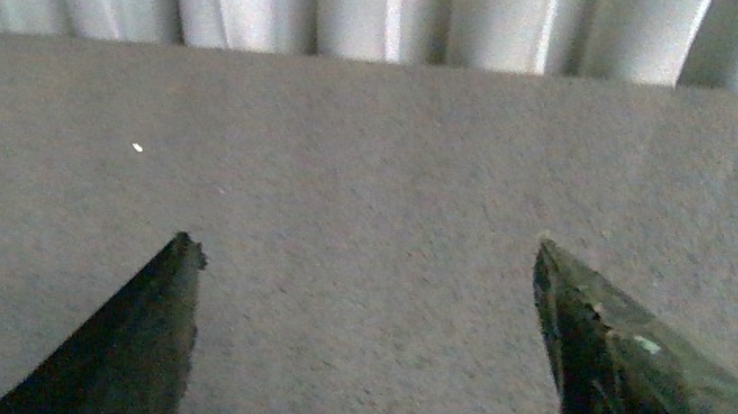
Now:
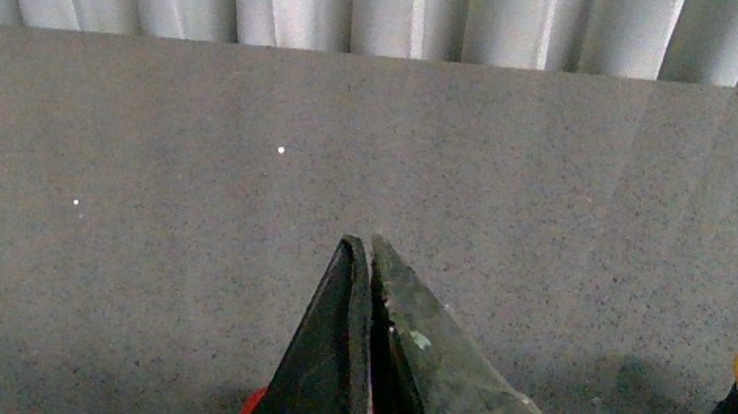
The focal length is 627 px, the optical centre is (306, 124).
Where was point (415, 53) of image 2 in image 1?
[391, 55]
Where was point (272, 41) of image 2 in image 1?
[224, 43]
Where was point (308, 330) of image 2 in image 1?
on the gripper
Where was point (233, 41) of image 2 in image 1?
[179, 42]
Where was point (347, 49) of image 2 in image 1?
[313, 51]
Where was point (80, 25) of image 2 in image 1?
out of view
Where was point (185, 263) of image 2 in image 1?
hidden
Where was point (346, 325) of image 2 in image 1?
on the gripper
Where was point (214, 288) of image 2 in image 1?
hidden
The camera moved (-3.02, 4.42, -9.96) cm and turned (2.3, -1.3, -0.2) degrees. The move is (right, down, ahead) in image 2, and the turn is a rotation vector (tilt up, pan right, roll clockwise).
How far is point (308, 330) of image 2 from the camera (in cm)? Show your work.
Match in image 1: it moves with the camera, so can't triangulate
Depth ≈ 7.5 cm
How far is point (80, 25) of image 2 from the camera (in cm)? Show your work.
Match in image 1: out of view, so can't triangulate
Depth ≈ 77.1 cm
